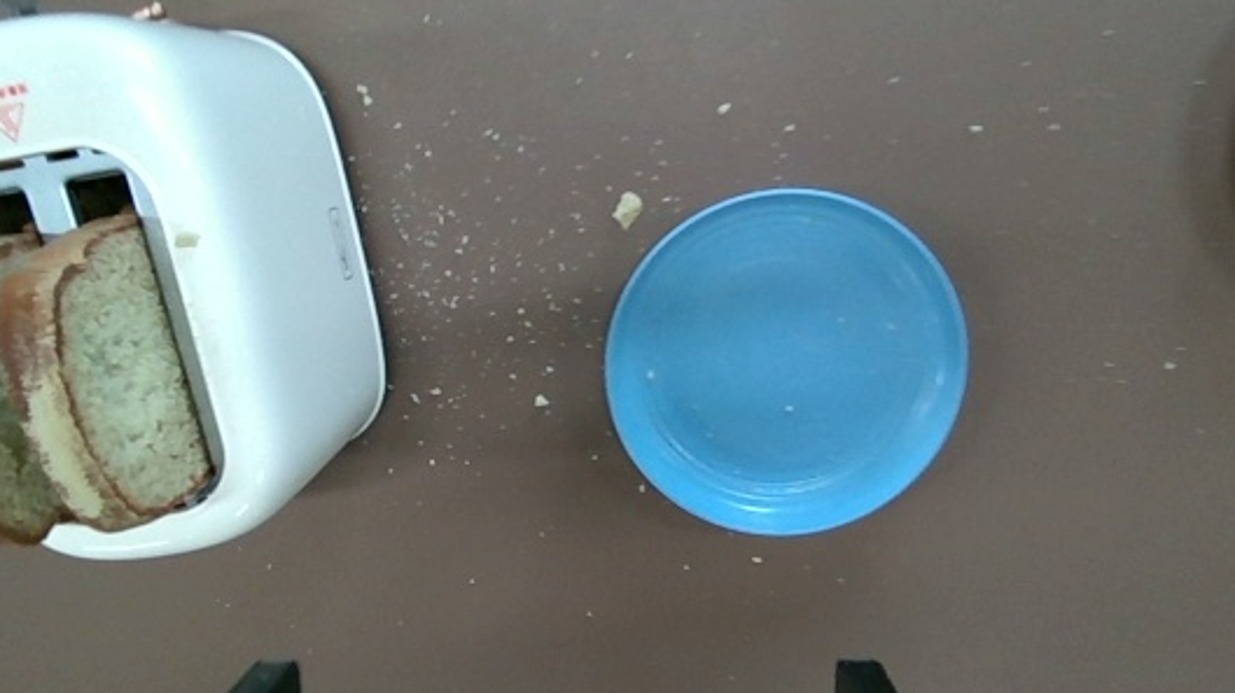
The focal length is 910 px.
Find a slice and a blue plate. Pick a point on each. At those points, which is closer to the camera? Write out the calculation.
Slice: pixel (89, 351), depth ≈ 30.8 cm
Blue plate: pixel (790, 341), depth ≈ 51.2 cm
Compare the depths: 30.8 < 51.2
Closer to the camera: slice
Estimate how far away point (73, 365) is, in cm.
29.5
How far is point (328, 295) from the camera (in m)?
0.44
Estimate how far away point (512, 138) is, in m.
0.49
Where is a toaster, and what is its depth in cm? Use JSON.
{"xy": [47, 120], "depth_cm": 33.5}
